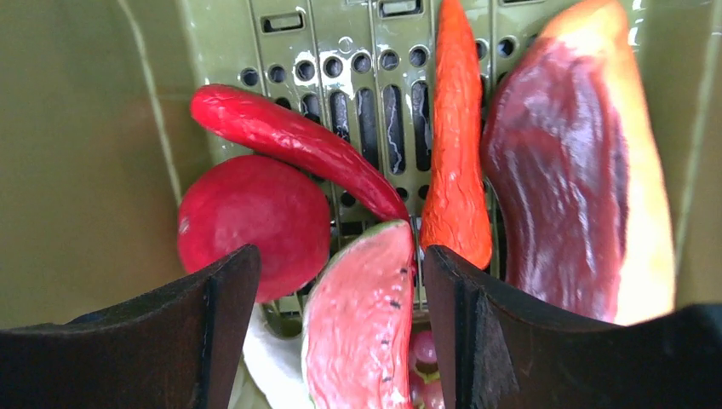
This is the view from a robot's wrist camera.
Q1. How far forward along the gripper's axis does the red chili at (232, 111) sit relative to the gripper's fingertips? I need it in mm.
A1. 73 millimeters

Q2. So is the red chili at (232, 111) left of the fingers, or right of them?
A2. Left

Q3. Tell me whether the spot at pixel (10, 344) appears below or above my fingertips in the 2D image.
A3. Below

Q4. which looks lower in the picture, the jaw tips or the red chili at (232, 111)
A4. The jaw tips

